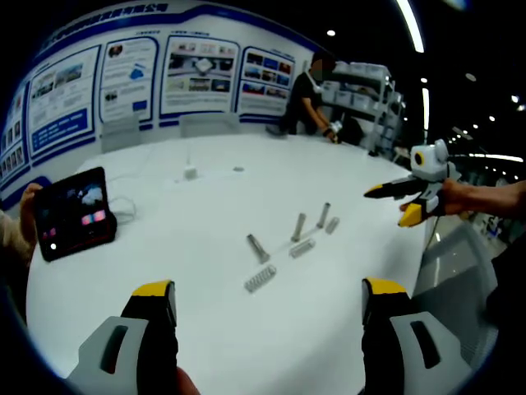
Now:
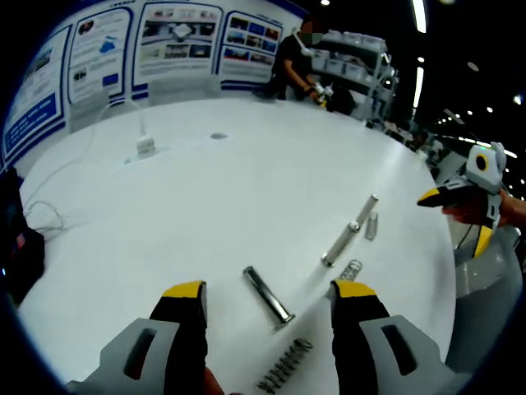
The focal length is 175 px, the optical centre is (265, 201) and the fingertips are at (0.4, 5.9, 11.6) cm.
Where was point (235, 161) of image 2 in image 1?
[252, 187]
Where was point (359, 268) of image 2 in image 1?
[313, 244]
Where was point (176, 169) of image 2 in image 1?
[213, 190]
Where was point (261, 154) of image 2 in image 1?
[270, 182]
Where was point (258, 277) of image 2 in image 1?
[254, 238]
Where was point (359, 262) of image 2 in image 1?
[314, 240]
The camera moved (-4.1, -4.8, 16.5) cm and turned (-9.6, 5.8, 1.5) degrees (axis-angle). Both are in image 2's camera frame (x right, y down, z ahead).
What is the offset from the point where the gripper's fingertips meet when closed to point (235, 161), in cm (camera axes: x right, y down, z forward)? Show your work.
Same point in image 1: (252, 187)
Lens distortion: small
Corrected for the turn = (252, 187) rotated by (9.6, -5.8, -1.5) degrees = (233, 157)
Shift in y = 157 - 161 = -4 px, too small to triangulate
Estimated depth: about 29.7 cm
Right of the camera: about -5.3 cm
Down from the camera: about -7.0 cm
From the fingertips = (right, down, depth) - fingertips = (-5.3, -7.0, 29.7) - (0.4, 5.9, 11.6) = (-5.7, -12.9, 18.1) cm
Is that point where the fingertips would close? no
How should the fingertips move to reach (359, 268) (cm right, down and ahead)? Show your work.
Same point in image 1: (313, 244)
Lens distortion: too large to triangulate
Estimated depth: about 16.0 cm
Right of the camera: about 10.2 cm
Down from the camera: about 7.3 cm
From the fingertips = (right, down, depth) - fingertips = (10.2, 7.3, 16.0) - (0.4, 5.9, 11.6) = (9.8, 1.4, 4.4) cm
Is that point where the fingertips would close? no
